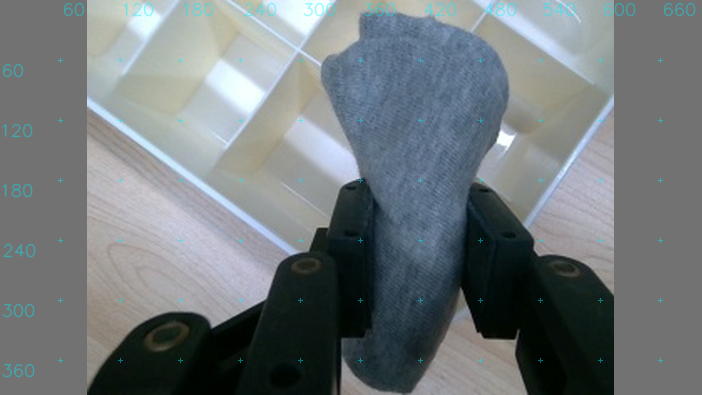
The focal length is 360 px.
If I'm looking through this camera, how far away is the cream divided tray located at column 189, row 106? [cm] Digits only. 21.9
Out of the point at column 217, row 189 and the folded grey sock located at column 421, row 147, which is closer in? folded grey sock located at column 421, row 147
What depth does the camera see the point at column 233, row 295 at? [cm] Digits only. 21.2
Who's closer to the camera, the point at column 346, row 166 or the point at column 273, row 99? point at column 273, row 99
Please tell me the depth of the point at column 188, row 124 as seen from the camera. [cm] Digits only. 21.7
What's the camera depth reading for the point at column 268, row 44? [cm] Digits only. 19.9
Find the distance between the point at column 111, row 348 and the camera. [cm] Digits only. 21.9
